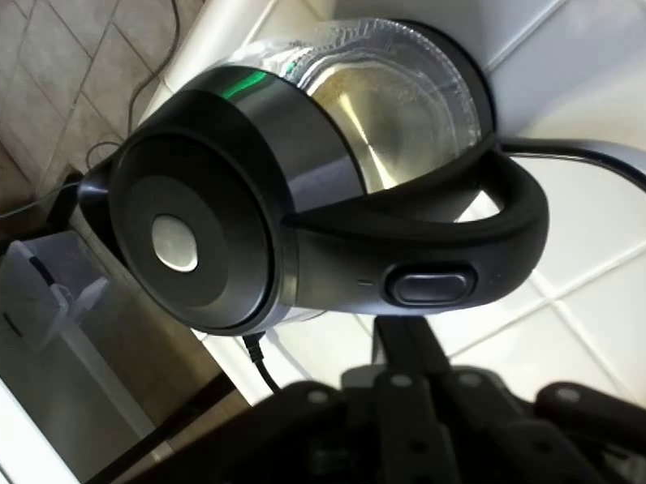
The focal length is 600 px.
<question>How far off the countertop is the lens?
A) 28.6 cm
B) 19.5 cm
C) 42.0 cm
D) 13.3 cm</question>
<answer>C) 42.0 cm</answer>
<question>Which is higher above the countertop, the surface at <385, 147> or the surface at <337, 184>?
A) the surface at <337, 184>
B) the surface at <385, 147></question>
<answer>A) the surface at <337, 184></answer>
